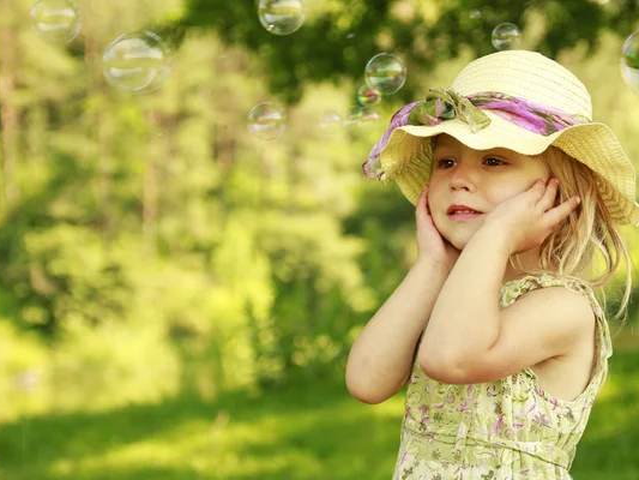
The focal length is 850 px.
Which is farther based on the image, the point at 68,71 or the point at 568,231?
the point at 68,71

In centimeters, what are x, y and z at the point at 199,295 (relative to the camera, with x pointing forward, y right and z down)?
(1951, -274, 127)

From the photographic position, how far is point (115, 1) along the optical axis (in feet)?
66.4

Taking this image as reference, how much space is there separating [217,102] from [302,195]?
4008 millimetres

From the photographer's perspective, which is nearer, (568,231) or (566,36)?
(568,231)

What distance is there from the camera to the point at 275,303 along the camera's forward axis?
7774mm

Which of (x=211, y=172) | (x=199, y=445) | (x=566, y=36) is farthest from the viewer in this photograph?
(x=211, y=172)

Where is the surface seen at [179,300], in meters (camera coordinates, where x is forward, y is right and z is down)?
(19.30, -3.16, 1.37)

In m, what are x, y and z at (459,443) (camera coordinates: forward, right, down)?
(1.76, 0.29, 0.42)

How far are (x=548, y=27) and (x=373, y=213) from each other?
16287mm

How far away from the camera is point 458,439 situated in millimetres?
1761

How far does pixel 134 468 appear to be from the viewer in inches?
212

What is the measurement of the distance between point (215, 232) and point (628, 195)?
19.9 meters

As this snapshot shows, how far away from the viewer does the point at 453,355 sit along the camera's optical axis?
5.36ft

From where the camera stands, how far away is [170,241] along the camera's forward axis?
2160 cm

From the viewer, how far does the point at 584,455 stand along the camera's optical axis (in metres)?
4.97

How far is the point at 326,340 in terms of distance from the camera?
7.82 meters

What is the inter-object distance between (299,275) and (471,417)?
1914cm

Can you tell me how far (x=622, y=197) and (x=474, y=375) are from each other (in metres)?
0.59

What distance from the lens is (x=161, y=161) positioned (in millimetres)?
21841

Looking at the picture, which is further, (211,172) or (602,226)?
(211,172)

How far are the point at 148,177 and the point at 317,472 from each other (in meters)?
17.9

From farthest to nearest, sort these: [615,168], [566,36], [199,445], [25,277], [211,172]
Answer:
[211,172] > [25,277] > [566,36] > [199,445] > [615,168]
